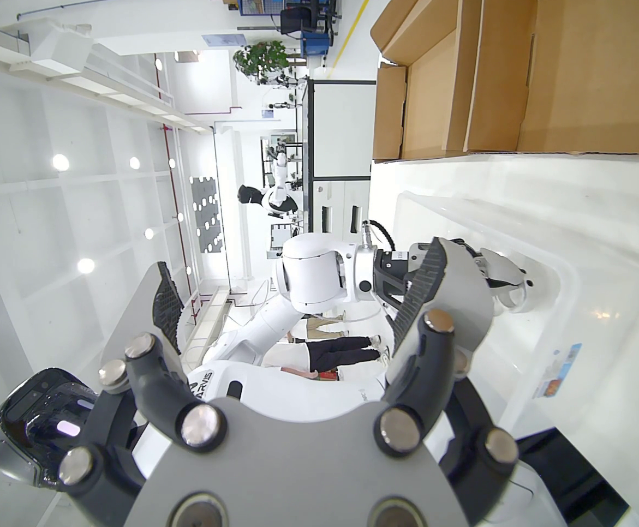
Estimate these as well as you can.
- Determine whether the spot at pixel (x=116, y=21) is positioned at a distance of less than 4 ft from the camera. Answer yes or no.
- No.
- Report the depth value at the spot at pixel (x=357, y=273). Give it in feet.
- About 1.1 ft.
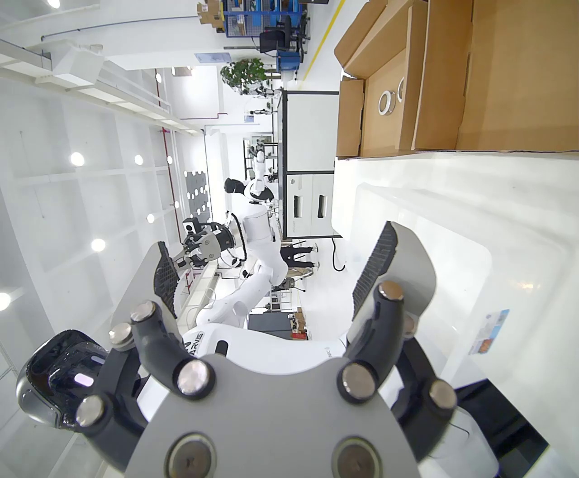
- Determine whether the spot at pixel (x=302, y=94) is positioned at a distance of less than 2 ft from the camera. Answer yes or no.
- No.
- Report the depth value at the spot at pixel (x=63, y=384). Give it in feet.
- About 1.3 ft.
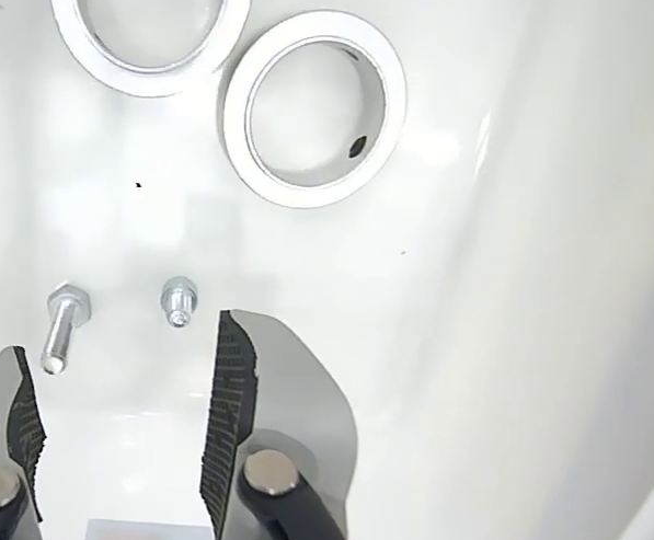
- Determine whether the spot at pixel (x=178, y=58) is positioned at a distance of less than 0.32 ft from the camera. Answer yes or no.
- No.
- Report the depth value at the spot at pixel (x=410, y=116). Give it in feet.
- About 0.6 ft.
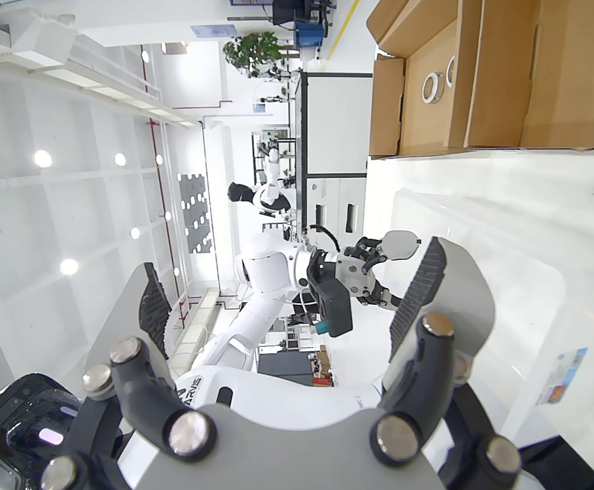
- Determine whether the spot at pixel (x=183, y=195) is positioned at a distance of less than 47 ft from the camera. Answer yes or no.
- Yes.
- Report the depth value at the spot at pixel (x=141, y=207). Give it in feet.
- About 18.6 ft.
